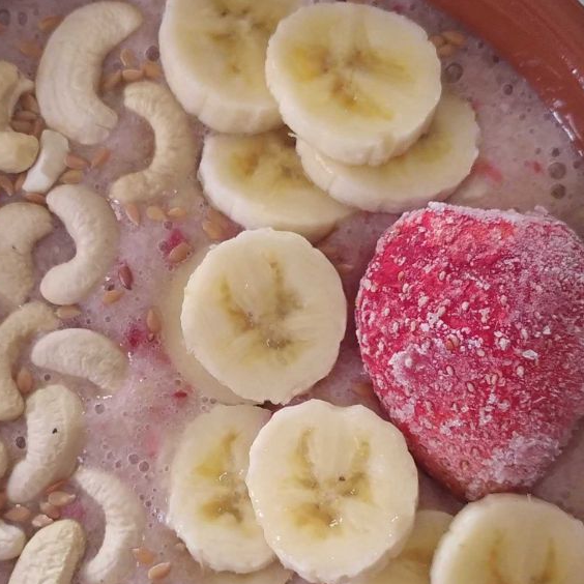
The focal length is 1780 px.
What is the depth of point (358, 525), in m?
0.28
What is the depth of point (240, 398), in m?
0.29
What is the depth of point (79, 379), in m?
0.30
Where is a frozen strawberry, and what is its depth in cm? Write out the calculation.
Pixel: (484, 340)
Opposite edges: (464, 208), (502, 490)
Apparent size = sqrt((502 - 464)^2 + (490 - 208)^2) = 285 px
True size ≈ 4.5 cm
Depth = focal length * true size / apparent size = 1780 * 4.5 / 285 = 28.1 cm
